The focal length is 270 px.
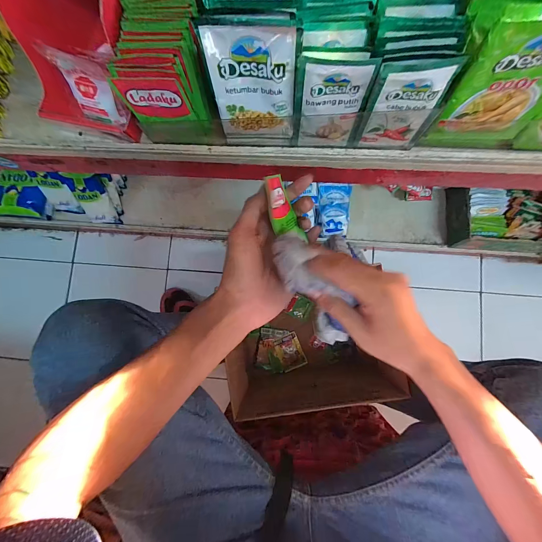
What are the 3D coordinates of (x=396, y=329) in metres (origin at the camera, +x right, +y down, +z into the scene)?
(0.110, 0.051, 0.236)

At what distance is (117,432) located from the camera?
23.6 centimetres

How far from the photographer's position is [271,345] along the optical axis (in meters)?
0.76

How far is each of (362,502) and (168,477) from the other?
9.60 inches

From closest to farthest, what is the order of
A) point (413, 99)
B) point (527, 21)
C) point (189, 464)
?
point (527, 21)
point (413, 99)
point (189, 464)

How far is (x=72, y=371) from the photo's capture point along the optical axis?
0.28m

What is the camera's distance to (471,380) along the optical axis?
0.26m

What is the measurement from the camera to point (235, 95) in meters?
0.26

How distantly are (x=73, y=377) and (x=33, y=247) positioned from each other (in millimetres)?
847

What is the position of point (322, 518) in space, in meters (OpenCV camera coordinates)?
(0.067, 0.319, 0.349)

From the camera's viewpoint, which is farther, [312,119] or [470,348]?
[470,348]

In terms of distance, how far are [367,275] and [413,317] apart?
59mm

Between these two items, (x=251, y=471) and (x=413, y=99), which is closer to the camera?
(x=413, y=99)

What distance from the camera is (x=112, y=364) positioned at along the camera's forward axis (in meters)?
0.29

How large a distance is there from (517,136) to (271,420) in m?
0.65

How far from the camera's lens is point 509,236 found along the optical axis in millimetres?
630

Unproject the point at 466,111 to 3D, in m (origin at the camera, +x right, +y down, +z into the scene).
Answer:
(0.180, -0.146, 0.248)

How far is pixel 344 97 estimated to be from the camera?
0.24m

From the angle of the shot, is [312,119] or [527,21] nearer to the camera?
[527,21]

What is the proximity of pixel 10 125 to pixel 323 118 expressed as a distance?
40.3 cm

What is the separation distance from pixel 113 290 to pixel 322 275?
861mm

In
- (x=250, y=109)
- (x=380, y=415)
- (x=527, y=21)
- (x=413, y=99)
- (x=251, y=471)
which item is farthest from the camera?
(x=380, y=415)

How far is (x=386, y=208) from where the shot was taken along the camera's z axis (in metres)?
0.71
